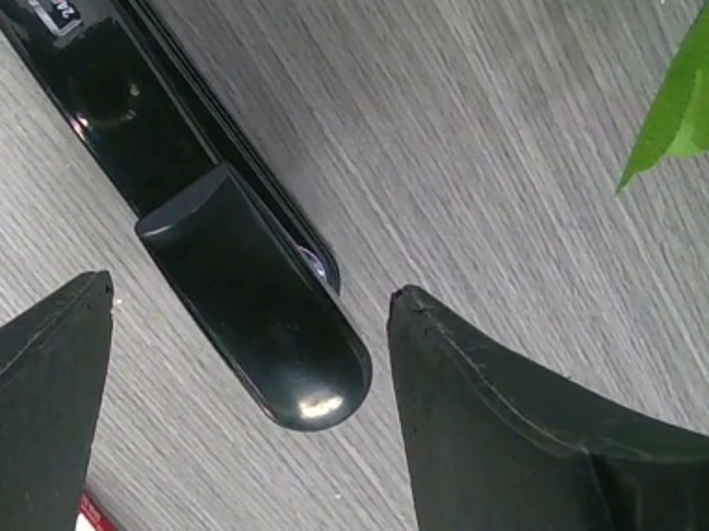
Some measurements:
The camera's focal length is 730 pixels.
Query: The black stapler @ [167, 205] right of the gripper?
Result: No
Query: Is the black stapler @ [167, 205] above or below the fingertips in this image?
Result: Above
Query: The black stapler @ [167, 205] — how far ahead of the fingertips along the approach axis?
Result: 1.7 centimeters
